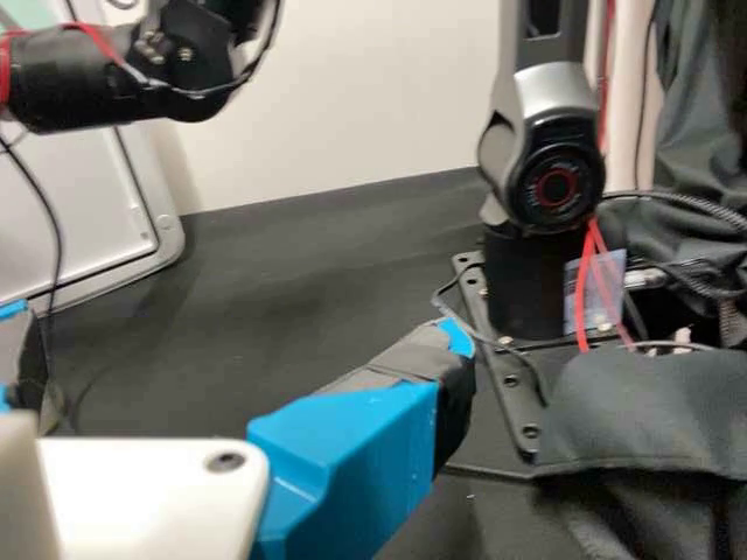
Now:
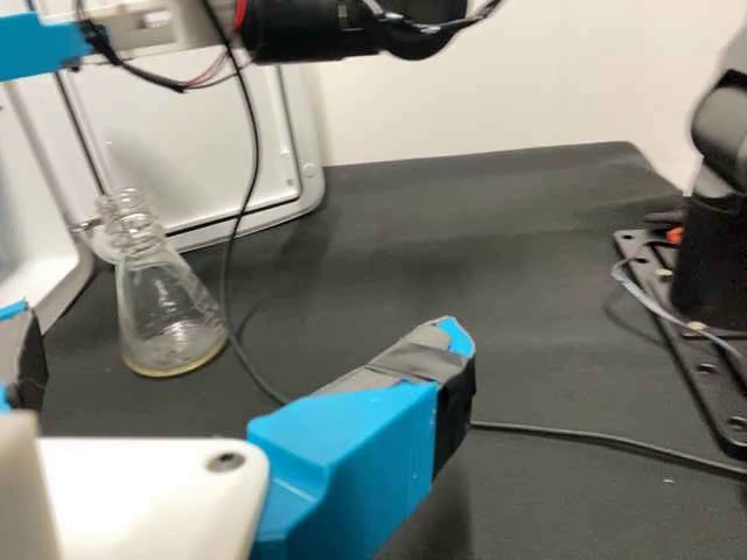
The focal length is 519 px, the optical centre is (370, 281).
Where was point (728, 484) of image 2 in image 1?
[521, 491]
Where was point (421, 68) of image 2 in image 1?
[276, 111]
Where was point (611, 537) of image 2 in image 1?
out of view
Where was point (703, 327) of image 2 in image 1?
[510, 340]
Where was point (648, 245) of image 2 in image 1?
[475, 266]
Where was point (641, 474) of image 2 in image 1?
[450, 492]
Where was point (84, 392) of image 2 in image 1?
out of view
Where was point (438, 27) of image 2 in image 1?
[203, 93]
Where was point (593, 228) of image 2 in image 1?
[437, 253]
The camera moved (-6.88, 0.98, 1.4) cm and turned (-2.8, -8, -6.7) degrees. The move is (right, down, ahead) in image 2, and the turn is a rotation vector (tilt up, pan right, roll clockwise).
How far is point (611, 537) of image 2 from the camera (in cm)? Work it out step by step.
Same point in image 1: out of view, so can't triangulate
Depth ≈ 24.6 cm
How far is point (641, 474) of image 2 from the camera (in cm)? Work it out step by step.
Same point in image 1: (450, 492)
Lens distortion: small
Corrected for the turn = (450, 492) rotated by (2.8, 8, 6.7) degrees = (500, 481)
Parallax in x = 500 − 641 = -141 px
Pixels from centre = 500 − 370 = 130 px
Depth = (focal length × move right − pixels from centre × move ahead) ÷ parallax = (519 × (-6.88) − 130 × 1.4) ÷ (-141) = (-3570.72 − 182) ÷ (-141) = -3752.72 ÷ (-141) = 26.6 cm
